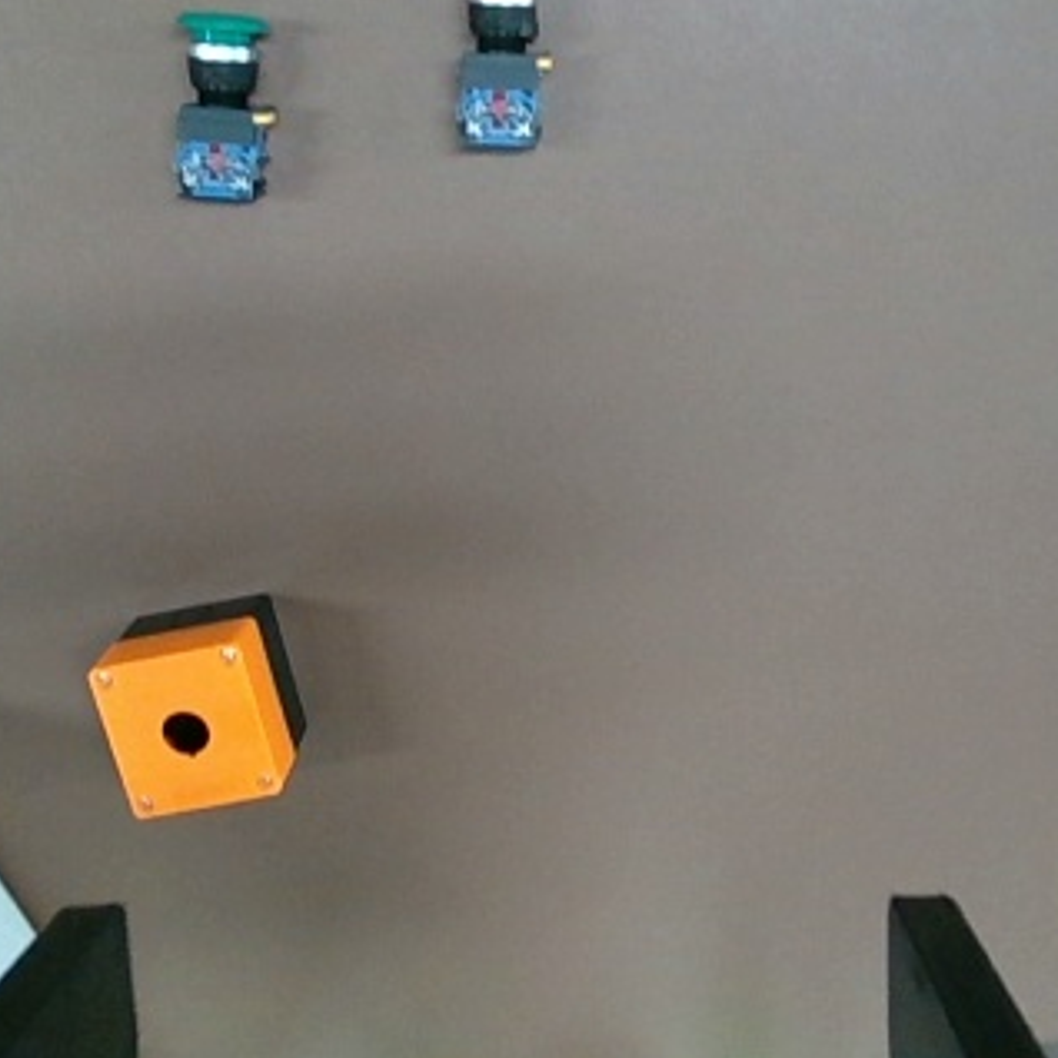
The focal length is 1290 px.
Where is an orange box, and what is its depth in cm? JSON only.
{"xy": [194, 690], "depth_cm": 58.9}
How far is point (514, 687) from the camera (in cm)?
65.8
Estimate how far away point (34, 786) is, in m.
0.67
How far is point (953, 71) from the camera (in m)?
0.58
